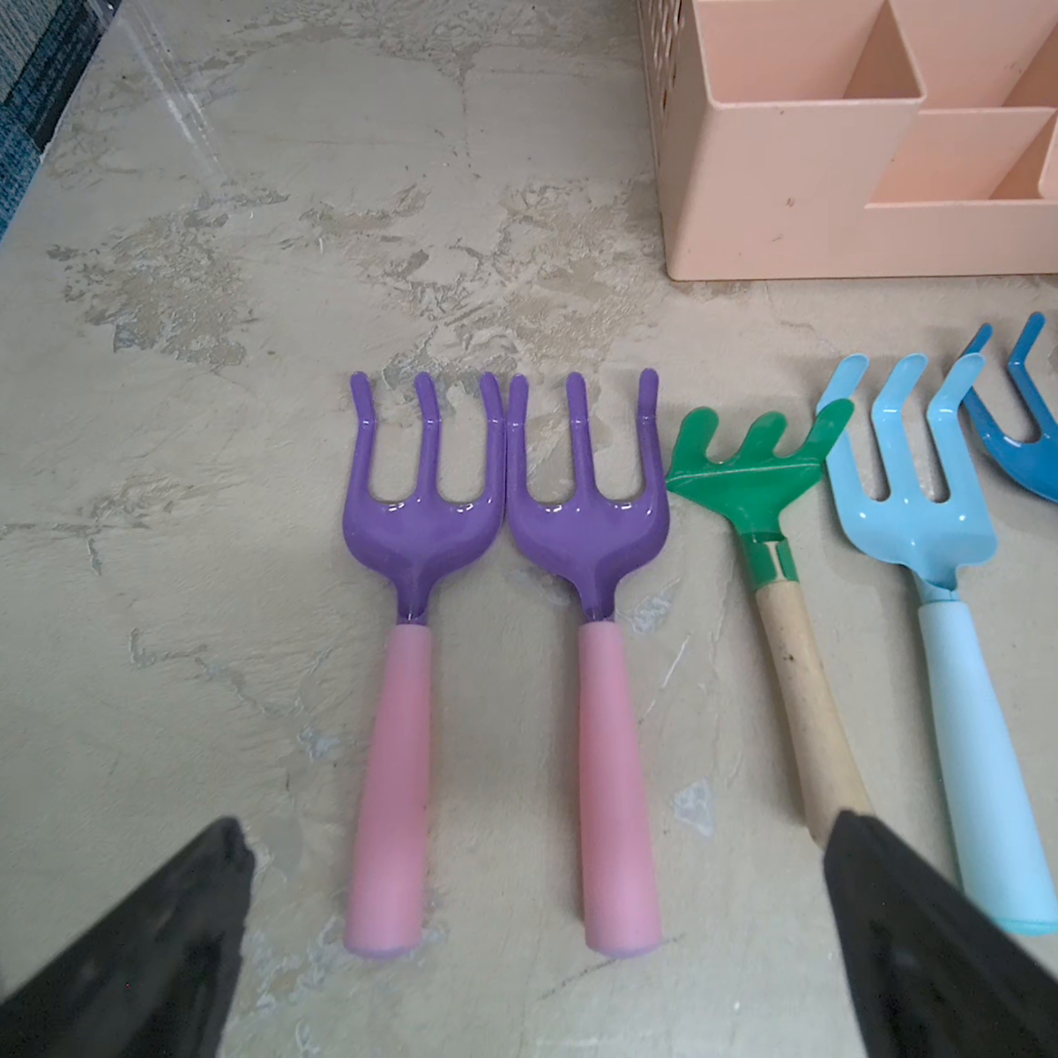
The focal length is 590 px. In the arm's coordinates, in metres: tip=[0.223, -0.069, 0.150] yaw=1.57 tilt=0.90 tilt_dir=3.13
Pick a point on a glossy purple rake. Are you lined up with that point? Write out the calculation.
Glossy purple rake: at (588, 538)
Going straight down, the gripper lands at: (548, 825)
Gap right in the image ≈ 0.018 m
Gap up in the image ≈ 0.105 m
Image right, in the arm's axes = (cos(yaw), sin(yaw)) = (cos(1.57), sin(1.57)) = (0.001, 1.000)
Image up, in the arm's axes = (-sin(yaw), cos(yaw)) = (-1.000, 0.001)
Move = gap right · image right + gap up · image up = 0.018 · (0.001, 1.000) + 0.105 · (-1.000, 0.001) = (-0.105, 0.018) m
Goal = tip + move = (0.223, -0.069) + (-0.105, 0.018) = (0.118, -0.051) m
Length of the move = √((-0.105)² + 0.018²) = 0.107 m
Lined up (within 0.02 m)? 0.107 ≥ 0.02, so no
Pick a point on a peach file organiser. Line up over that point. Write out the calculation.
Peach file organiser: at (876, 137)
Going straight down, the gripper lands at: (548, 825)
Gap right in the image ≈ 0.133 m
Gap up in the image ≈ 0.234 m
Image right, in the arm's axes = (cos(yaw), sin(yaw)) = (cos(1.57), sin(1.57)) = (0.001, 1.000)
Image up, in the arm's axes = (-sin(yaw), cos(yaw)) = (-1.000, 0.001)
Move = gap right · image right + gap up · image up = 0.133 · (0.001, 1.000) + 0.234 · (-1.000, 0.001) = (-0.234, 0.133) m
Goal = tip + move = (0.223, -0.069) + (-0.234, 0.133) = (-0.011, 0.064) m
Length of the move = √((-0.234)² + 0.133²) = 0.269 m
Lined up already (within 0.02 m)? 0.269 ≥ 0.02, so no
